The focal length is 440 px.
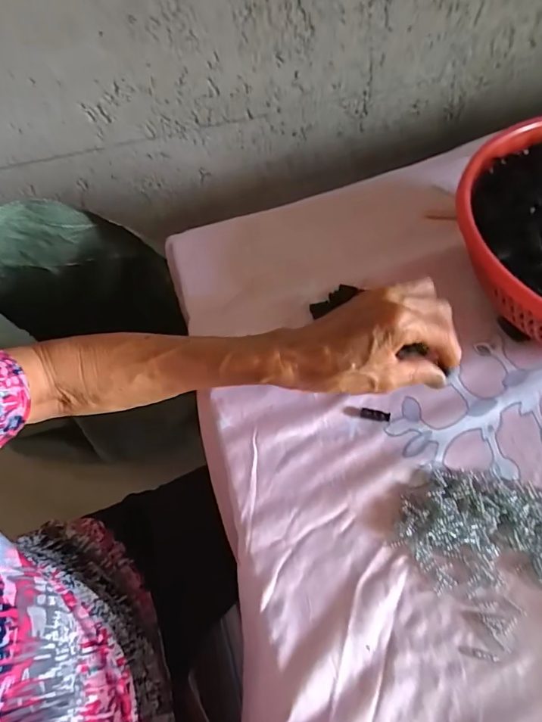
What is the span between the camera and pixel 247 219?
514mm

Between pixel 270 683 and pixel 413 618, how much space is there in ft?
0.351

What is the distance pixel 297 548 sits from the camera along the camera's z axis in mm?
330

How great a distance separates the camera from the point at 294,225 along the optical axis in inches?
19.53

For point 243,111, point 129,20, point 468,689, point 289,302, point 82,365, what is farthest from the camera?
point 243,111

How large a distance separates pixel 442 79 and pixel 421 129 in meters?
0.093

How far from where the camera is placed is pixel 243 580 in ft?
1.066

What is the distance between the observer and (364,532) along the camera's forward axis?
0.332 metres

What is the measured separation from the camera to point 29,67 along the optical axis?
1.780 ft

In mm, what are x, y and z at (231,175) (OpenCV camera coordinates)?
(-71, -331, 783)

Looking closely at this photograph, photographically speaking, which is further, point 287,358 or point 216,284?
point 216,284

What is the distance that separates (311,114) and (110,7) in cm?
31.3

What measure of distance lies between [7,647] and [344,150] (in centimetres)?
80.9

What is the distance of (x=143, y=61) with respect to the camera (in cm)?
57.9

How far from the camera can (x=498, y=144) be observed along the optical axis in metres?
0.402

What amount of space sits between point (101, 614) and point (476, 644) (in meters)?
0.290

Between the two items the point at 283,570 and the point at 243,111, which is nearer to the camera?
the point at 283,570

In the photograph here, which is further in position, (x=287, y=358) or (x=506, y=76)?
(x=506, y=76)

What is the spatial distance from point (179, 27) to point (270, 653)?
69.1 cm

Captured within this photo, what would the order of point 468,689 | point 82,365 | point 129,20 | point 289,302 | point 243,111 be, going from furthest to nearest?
point 243,111
point 129,20
point 289,302
point 82,365
point 468,689

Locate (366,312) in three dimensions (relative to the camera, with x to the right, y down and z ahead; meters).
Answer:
(0.068, -0.034, 0.309)

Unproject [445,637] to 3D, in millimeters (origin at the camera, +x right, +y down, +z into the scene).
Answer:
(119, 189, 298)

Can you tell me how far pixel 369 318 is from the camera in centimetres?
30.6
